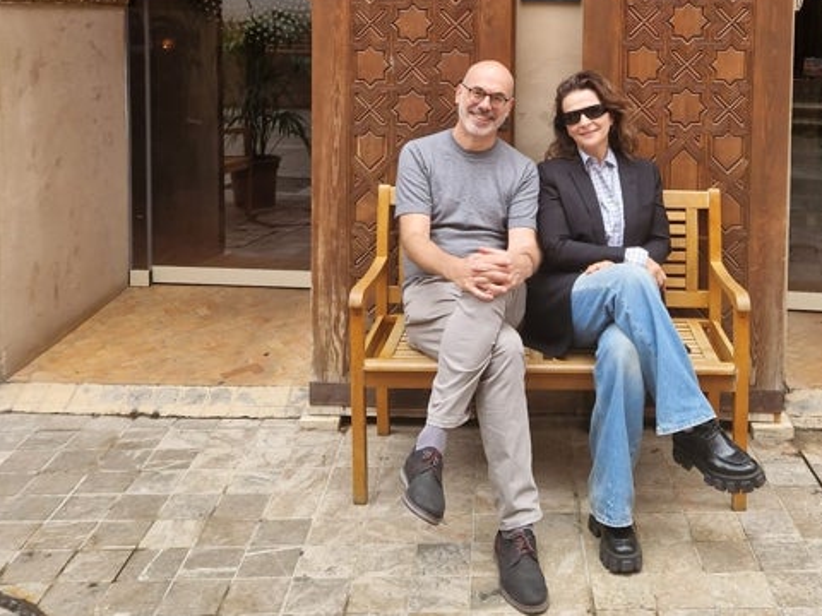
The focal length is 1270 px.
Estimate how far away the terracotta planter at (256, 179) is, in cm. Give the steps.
Endpoints: (247, 155), (247, 211)
Real size ≈ 32.2 cm
Size in pixels = 211 - 155 = 56 px
Distance = focal length * real size / size in pixels = 1270 * 32.2 / 56 = 730.2 cm
